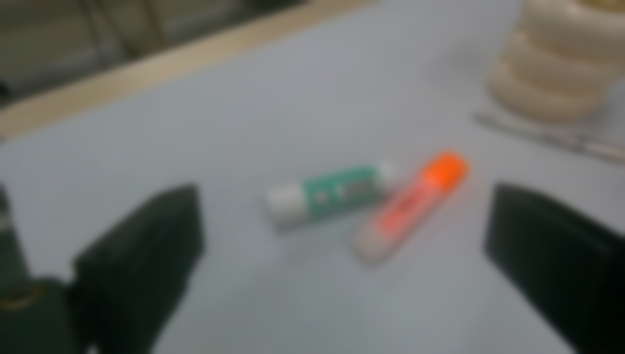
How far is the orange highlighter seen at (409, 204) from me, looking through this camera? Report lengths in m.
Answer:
Roughly 0.228 metres
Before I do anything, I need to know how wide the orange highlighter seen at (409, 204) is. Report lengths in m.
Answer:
Roughly 0.027 metres
